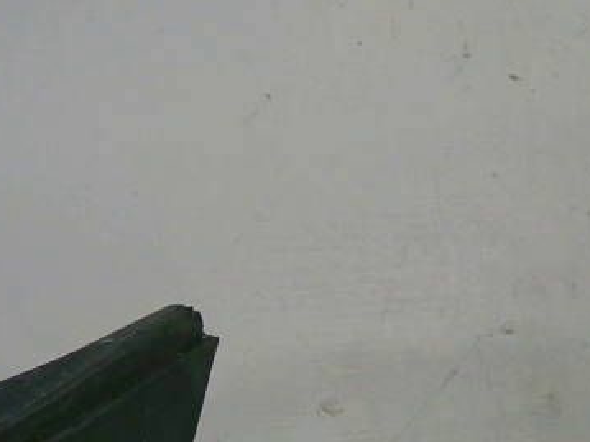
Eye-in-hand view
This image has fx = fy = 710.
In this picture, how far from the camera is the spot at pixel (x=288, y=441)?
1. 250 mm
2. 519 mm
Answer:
1.
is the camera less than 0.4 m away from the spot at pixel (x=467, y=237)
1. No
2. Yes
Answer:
2.
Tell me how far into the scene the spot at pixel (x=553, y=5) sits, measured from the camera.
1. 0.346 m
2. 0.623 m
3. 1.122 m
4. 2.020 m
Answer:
1.
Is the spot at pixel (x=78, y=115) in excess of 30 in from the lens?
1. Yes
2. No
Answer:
2.
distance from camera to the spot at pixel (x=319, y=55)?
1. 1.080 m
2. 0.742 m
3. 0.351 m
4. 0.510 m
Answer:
3.
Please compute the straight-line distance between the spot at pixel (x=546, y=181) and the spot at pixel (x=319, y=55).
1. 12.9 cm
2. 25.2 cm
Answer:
1.
